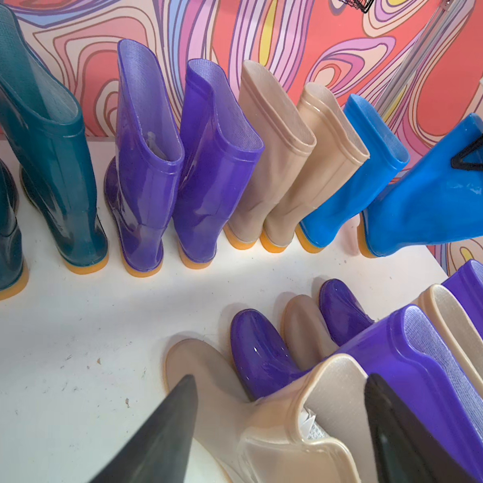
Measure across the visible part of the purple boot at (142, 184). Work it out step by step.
Actual size ≈ 28.5 cm
Edge pixels: (133, 275), (155, 56)
Size in pixels = √((155 - 133)² + (275 - 56)²) = 220 px
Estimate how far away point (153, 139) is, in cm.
24.0
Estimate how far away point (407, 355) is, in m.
0.22
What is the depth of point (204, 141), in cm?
30.9
